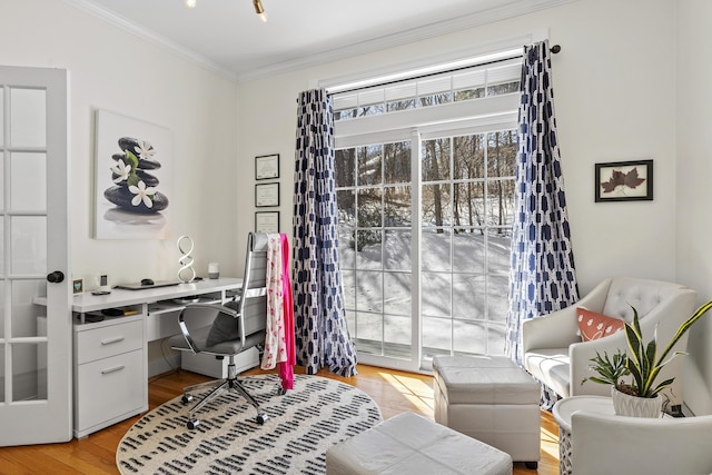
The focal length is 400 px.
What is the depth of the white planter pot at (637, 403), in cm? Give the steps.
Opposite edges: (612, 400), (662, 409)
Actual size ≈ 17.8 cm
Size in the image = √((662 − 612)² + (409 − 400)²) = 51 px
Distance = focal length × actual size ÷ size in the image = 400 × 17.8 ÷ 51 = 139.6 cm
